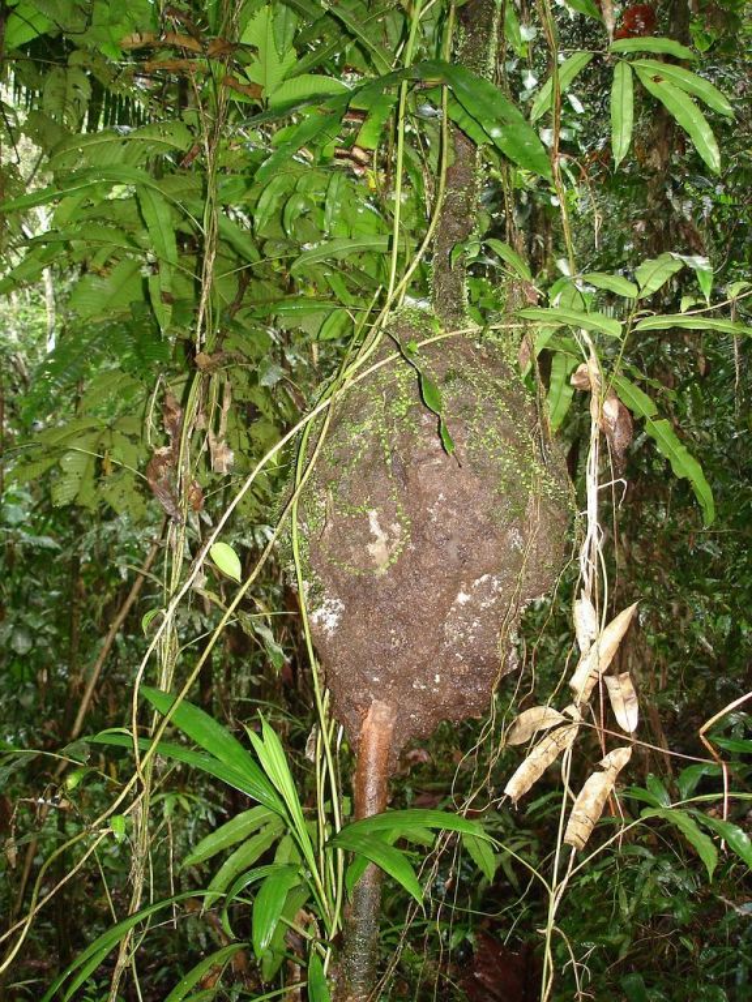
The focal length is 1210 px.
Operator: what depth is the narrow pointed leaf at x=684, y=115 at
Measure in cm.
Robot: The narrow pointed leaf at x=684, y=115 sits about 146 centimeters away.
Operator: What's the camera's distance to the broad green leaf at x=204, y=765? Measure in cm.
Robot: Roughly 144 centimeters from the viewpoint.
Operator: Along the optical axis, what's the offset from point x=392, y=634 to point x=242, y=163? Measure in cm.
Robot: It's 35 centimeters deeper.
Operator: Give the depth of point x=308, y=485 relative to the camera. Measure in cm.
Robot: The depth is 156 centimeters.
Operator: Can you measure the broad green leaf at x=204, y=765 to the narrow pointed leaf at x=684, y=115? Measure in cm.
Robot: Approximately 97 centimeters.
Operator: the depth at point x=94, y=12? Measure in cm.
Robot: It's 187 centimeters away.
